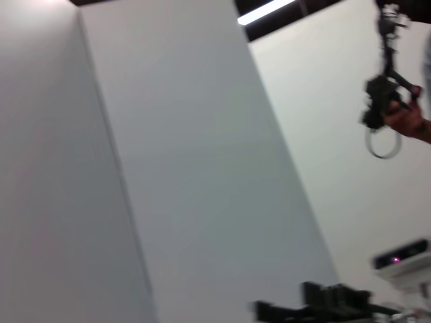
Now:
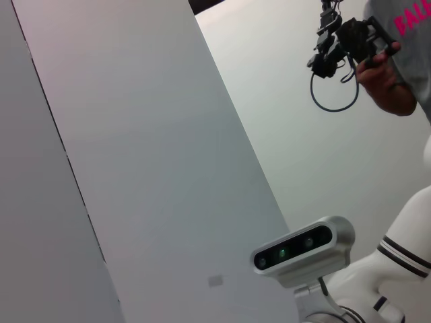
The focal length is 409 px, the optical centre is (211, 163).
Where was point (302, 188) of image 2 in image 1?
[351, 220]
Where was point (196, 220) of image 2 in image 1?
[242, 243]
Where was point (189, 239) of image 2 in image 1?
[234, 262]
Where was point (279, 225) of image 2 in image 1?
[326, 255]
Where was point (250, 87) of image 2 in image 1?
[302, 114]
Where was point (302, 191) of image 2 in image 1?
[351, 222]
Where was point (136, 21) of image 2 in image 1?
[195, 49]
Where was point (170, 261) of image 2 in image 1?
[214, 282]
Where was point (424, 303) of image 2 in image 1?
out of view
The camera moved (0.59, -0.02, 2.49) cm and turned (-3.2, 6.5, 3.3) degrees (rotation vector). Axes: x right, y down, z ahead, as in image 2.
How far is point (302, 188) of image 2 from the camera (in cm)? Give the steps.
Match in image 1: (351, 220)
Lens distortion: small
With the camera's turn undone = (351, 220) rotated by (3.2, -6.5, -3.3) degrees = (303, 189)
Parallax in x = 303 - 302 = 1 px, too small to triangulate
Depth: about 221.1 cm
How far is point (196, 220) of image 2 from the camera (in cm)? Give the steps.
Match in image 1: (242, 243)
Lens distortion: small
With the camera's turn undone = (242, 243) rotated by (3.2, -6.5, -3.3) degrees = (199, 219)
Parallax in x = 199 - 196 = 3 px, too small to triangulate
Depth: about 93.6 cm
